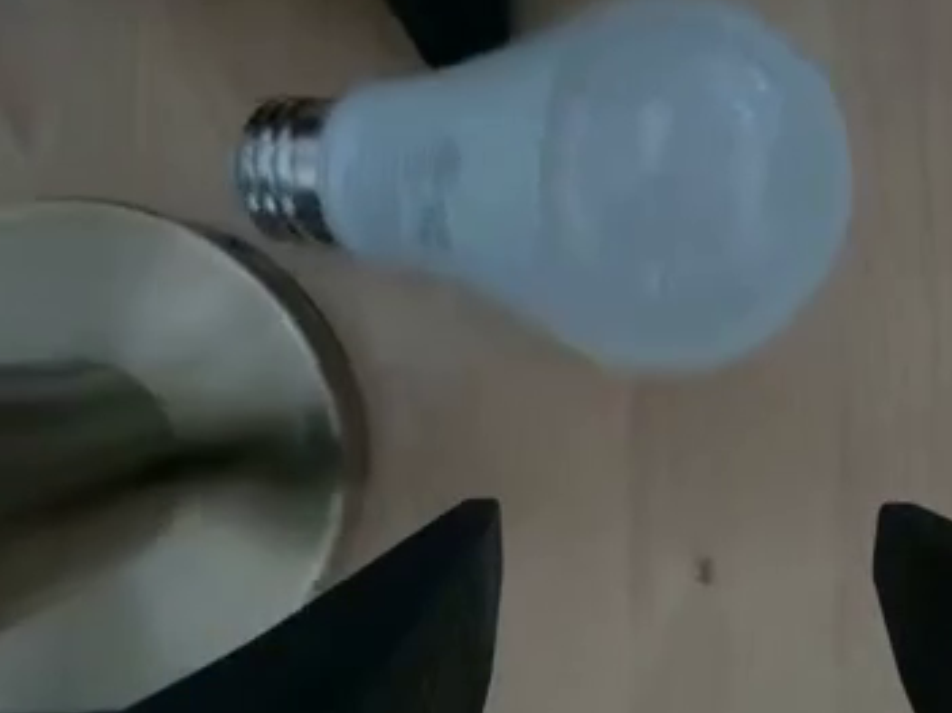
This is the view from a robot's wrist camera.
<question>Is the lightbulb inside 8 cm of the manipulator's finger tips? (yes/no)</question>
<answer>yes</answer>
